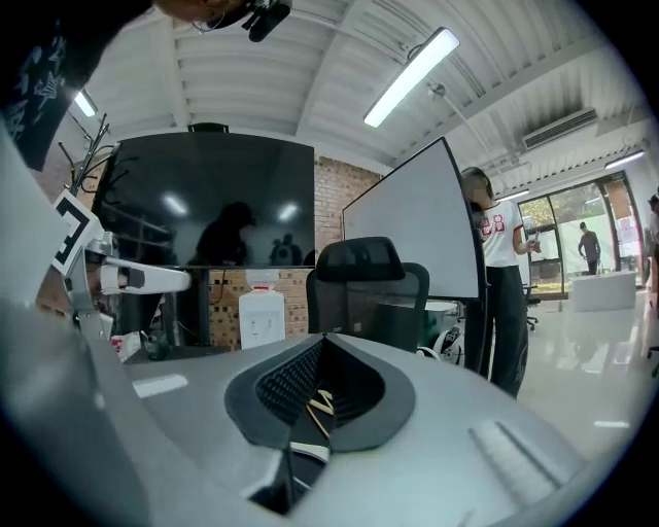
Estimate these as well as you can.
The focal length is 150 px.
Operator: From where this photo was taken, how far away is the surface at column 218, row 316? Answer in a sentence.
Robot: Looking through the camera, the surface at column 218, row 316 is about 106.0cm away.
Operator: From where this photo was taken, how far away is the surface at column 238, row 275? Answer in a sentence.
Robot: Looking through the camera, the surface at column 238, row 275 is about 116.2cm away.
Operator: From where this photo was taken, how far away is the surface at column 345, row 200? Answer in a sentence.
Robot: Looking through the camera, the surface at column 345, row 200 is about 166.9cm away.
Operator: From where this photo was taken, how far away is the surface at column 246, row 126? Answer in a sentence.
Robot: Looking through the camera, the surface at column 246, row 126 is about 138.0cm away.
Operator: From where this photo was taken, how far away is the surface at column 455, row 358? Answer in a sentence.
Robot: Looking through the camera, the surface at column 455, row 358 is about 88.1cm away.
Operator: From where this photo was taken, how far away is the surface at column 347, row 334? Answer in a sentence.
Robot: Looking through the camera, the surface at column 347, row 334 is about 54.7cm away.
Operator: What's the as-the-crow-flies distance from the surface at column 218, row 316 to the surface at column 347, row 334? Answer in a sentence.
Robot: The surface at column 218, row 316 and the surface at column 347, row 334 sit about 109.8cm from each other.
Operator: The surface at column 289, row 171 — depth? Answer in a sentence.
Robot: The surface at column 289, row 171 sits 67.6cm from the camera.
